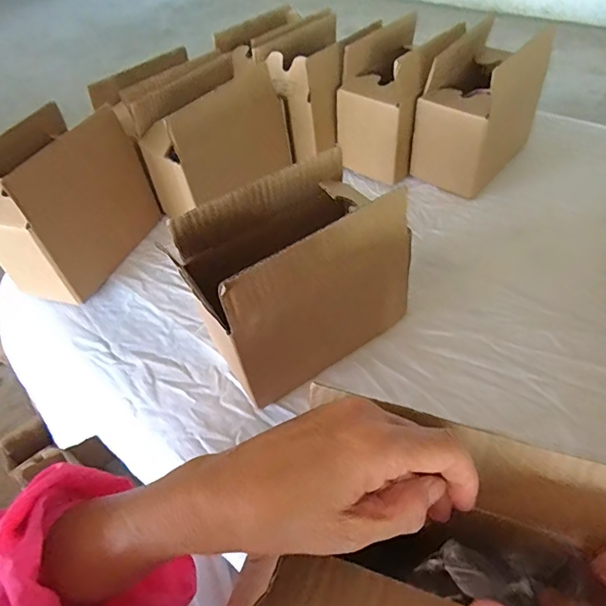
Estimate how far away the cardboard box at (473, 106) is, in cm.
62.1
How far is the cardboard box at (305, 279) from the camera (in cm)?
42.5
